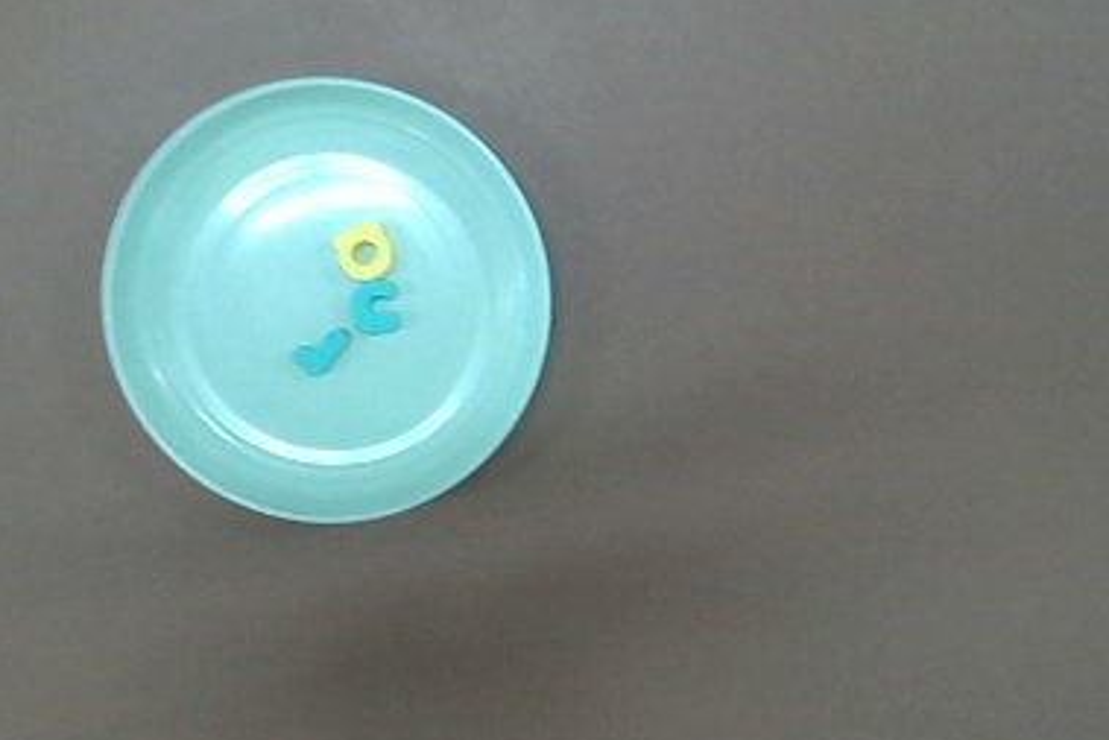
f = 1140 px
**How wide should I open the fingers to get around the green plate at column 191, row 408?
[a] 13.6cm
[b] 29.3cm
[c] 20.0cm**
[c]

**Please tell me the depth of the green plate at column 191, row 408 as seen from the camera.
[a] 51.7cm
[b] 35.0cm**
[a]

